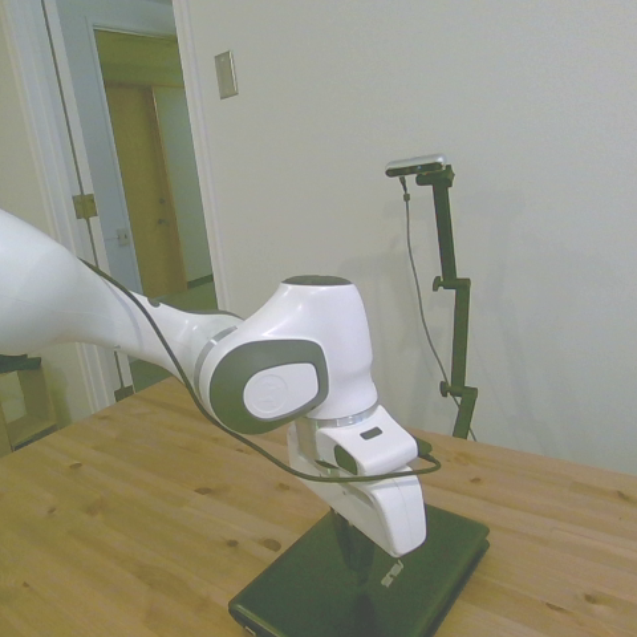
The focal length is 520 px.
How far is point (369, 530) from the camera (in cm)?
49.7
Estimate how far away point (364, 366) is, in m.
0.49
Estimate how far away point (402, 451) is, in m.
0.46
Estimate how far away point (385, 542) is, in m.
0.47
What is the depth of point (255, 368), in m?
0.43
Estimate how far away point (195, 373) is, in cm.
47.9
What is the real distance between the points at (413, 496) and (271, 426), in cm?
14.2
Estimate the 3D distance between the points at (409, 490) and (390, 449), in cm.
3.9
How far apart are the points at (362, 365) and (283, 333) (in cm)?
8.6
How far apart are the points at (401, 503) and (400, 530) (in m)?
0.02
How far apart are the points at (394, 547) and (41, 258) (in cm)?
38.0
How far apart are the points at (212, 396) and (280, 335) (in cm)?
7.9
